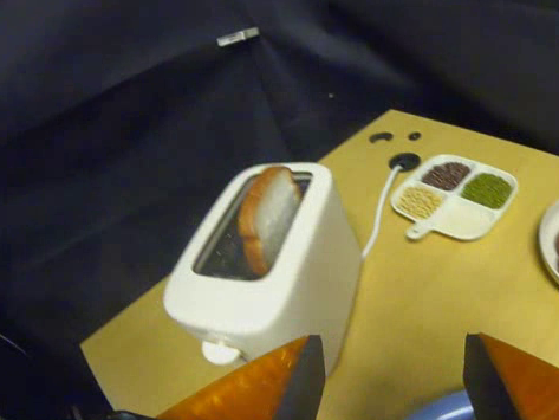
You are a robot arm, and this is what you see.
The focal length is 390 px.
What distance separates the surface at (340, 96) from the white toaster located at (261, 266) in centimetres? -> 73.5 cm
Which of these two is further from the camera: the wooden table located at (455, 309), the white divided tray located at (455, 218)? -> the white divided tray
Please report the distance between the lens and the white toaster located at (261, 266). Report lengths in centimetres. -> 31.2 cm
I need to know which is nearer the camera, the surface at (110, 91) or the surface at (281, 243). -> the surface at (281, 243)
